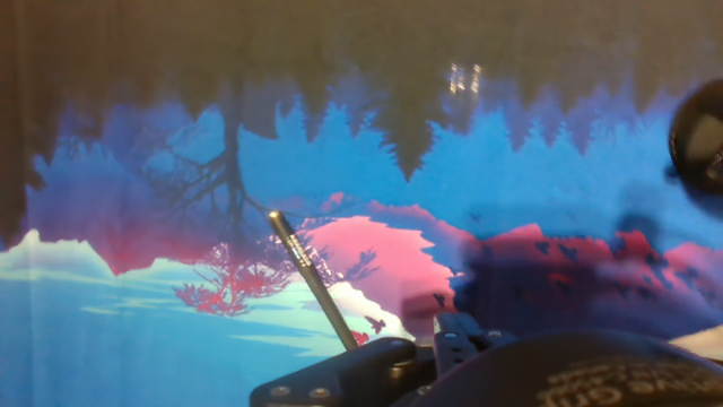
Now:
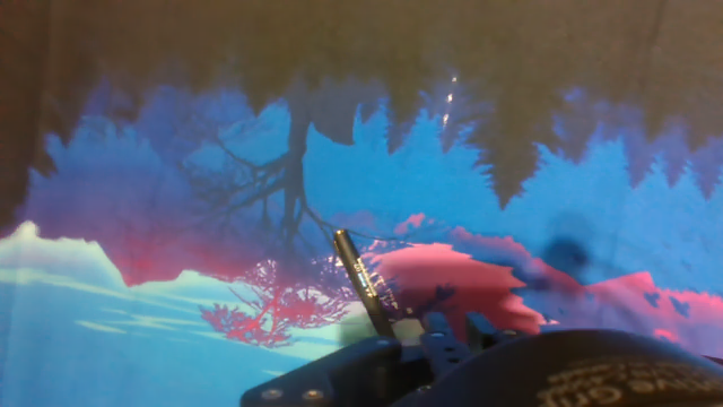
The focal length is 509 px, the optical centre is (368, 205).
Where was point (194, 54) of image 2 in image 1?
[139, 76]
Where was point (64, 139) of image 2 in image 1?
[47, 158]
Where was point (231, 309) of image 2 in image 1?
[197, 287]
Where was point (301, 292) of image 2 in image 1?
[250, 268]
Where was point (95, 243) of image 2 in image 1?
[85, 242]
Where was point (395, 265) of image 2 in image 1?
[325, 238]
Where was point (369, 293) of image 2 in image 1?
[303, 263]
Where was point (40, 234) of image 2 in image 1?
[42, 239]
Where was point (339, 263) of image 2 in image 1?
[278, 241]
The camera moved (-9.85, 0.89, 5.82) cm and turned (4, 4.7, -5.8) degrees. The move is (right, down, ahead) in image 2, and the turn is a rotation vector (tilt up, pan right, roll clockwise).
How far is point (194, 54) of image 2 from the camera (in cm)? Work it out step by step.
In image 1: (139, 76)
Lens distortion: small
With the camera's turn undone = (139, 76) rotated by (-4, -4.7, 5.8) degrees = (104, 84)
Parallax in x = 104 - 194 = -90 px
Pixels from centre = 104 - 368 = -264 px
Depth = (focal length × move right - pixels from centre × move ahead) / parallax = (509 × (-9.85) - (-264) × 5.82) / (-90) = (-5013.65 - (-1536.48)) / (-90) = -3477.17 / (-90) = 38.6 cm
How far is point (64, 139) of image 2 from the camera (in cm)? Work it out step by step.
In image 1: (47, 158)
Lens distortion: small
With the camera's turn undone = (47, 158) rotated by (-4, -4.7, 5.8) degrees = (-7, 156)
Parallax in x = -7 - 64 = -71 px
Pixels from centre = -7 - 368 = -375 px
Depth = (focal length × move right - pixels from centre × move ahead) / parallax = (509 × (-9.85) - (-375) × 5.82) / (-71) = (-5013.65 - (-2182.5)) / (-71) = -2831.15 / (-71) = 39.9 cm
